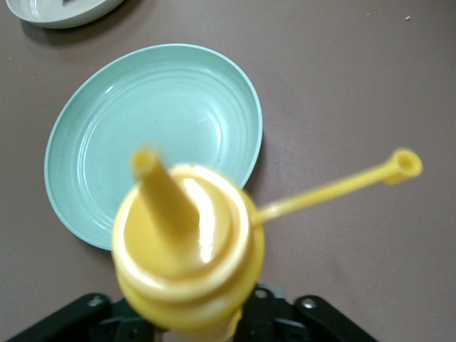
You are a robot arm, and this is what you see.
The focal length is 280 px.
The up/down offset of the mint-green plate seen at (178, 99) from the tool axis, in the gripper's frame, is 11.8 cm up.
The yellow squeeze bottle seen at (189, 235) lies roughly 6.9 cm from the fingertips.
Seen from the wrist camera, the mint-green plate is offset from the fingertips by 3.8 cm to the left.
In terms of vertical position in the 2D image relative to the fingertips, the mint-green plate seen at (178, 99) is further up.
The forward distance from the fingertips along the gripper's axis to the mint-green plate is 12.1 cm.
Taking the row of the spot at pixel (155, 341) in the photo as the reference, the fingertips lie above it.
